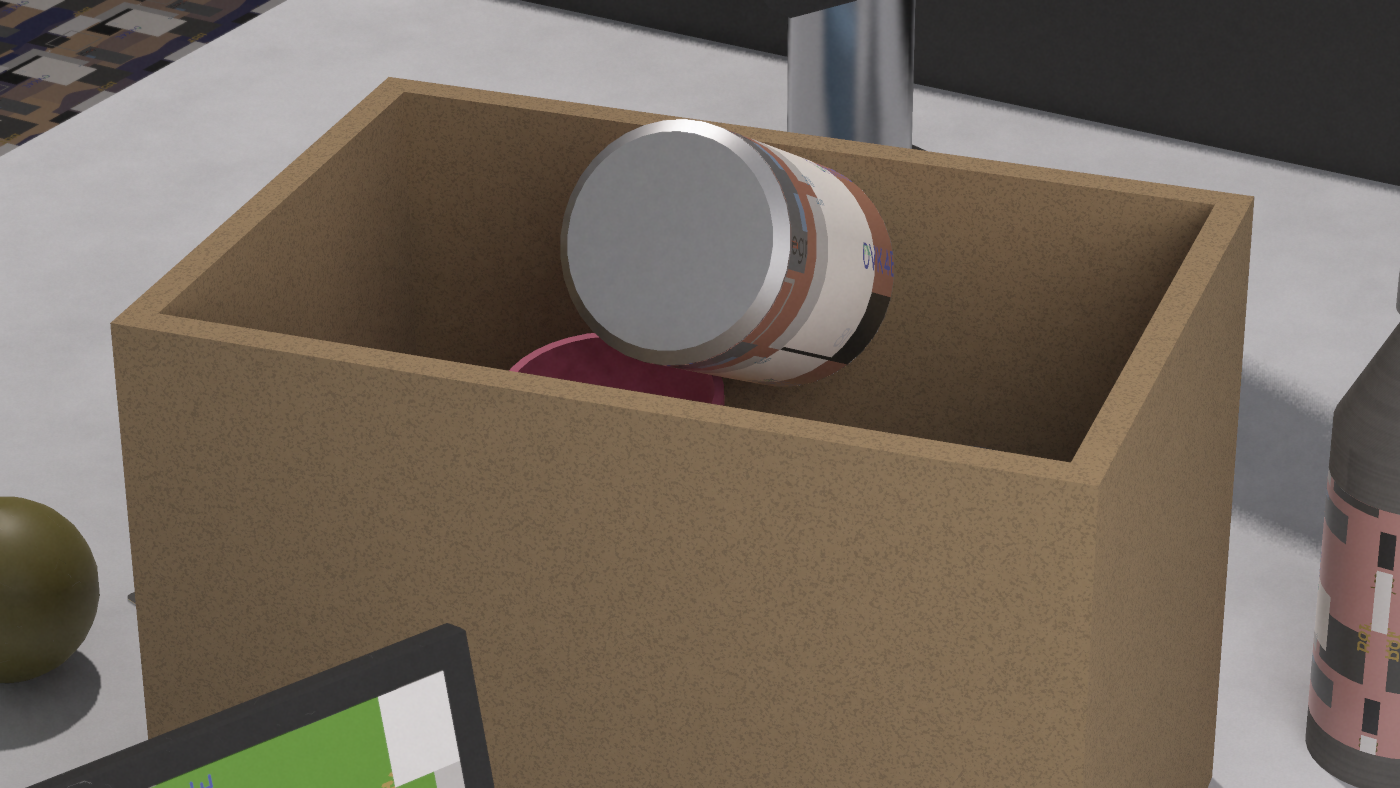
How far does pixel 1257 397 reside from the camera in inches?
58.55

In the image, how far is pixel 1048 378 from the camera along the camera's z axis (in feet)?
3.866

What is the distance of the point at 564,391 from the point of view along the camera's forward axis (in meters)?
1.020

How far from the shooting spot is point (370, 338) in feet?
4.003

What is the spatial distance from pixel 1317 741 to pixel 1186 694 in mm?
103

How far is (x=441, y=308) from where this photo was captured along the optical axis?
1.249 meters

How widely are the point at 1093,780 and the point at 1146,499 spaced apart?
0.083 meters

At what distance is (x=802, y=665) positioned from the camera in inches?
40.51

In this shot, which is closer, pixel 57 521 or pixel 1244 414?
pixel 57 521

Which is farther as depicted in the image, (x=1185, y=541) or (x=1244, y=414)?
(x=1244, y=414)

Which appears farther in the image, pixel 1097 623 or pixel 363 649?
pixel 363 649

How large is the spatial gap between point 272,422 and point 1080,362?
0.276m

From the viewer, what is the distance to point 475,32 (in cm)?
185.0

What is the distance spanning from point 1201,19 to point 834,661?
740 millimetres

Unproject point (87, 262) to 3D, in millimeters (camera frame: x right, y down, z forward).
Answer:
(-275, -59, 1608)

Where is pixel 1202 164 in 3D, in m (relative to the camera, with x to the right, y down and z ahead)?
(0.238, -0.109, 1.697)

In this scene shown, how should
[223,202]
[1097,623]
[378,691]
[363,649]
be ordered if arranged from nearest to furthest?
1. [378,691]
2. [1097,623]
3. [363,649]
4. [223,202]

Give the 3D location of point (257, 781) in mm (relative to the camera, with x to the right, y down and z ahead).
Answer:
(-110, 97, 893)

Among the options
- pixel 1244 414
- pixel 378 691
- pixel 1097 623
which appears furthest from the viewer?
pixel 1244 414

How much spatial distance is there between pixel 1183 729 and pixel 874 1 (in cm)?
47.4

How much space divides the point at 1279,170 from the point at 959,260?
557mm

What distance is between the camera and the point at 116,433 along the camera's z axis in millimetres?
1464

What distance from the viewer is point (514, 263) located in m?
1.230
